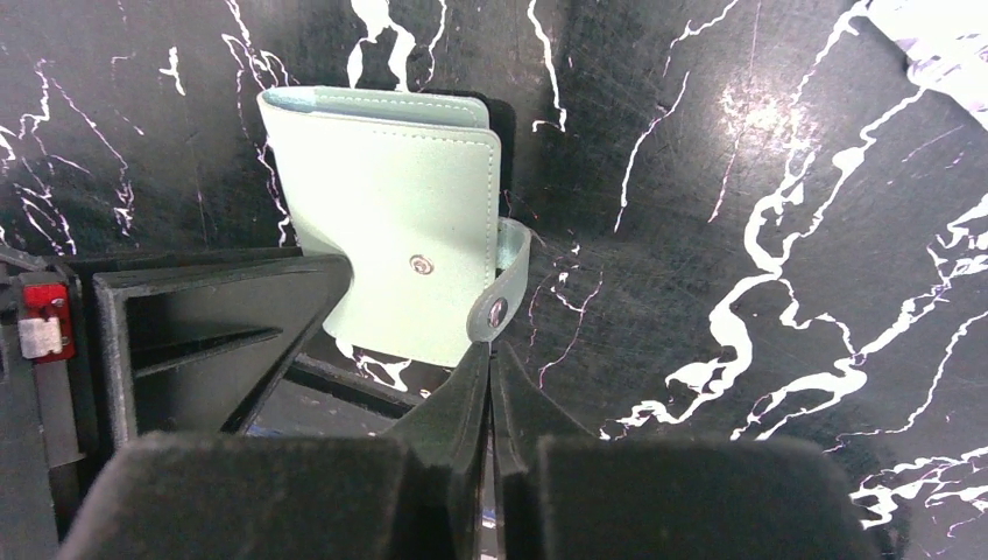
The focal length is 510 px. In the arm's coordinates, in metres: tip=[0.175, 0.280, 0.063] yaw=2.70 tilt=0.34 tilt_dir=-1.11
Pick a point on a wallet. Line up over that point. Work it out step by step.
Wallet: pixel (386, 154)
Spot straight below the gripper: (503, 310)
Gap right in the picture ~ -0.040 m
Gap up in the picture ~ 0.043 m
Picture right, in the arm's axes = (cos(yaw), sin(yaw)) = (cos(2.70), sin(2.70)) = (-0.904, 0.427)
Picture up, in the arm's axes = (-sin(yaw), cos(yaw)) = (-0.427, -0.904)
Move = gap right * picture right + gap up * picture up = -0.040 * (-0.904, 0.427) + 0.043 * (-0.427, -0.904) = (0.018, -0.056) m
Target = tip + move = (0.175, 0.280) + (0.018, -0.056) = (0.193, 0.224) m
Distance to move = sqrt(0.018**2 + (-0.056)**2) = 0.059 m
Lined up before moving (within 0.02 m)? 0.059 >= 0.02, so no
